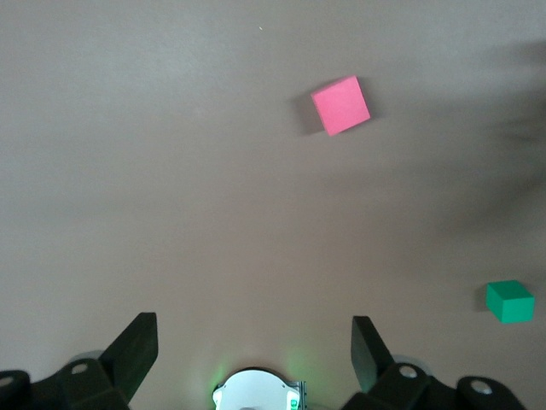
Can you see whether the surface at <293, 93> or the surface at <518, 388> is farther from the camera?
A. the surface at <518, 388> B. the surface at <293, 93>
A.
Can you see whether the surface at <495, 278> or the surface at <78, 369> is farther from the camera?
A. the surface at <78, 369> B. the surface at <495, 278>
B.
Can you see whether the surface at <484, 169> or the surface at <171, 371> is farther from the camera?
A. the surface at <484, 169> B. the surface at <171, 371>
B.
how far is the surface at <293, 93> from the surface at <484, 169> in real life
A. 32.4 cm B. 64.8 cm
A.
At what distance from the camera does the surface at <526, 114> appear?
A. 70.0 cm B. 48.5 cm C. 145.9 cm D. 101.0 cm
B.
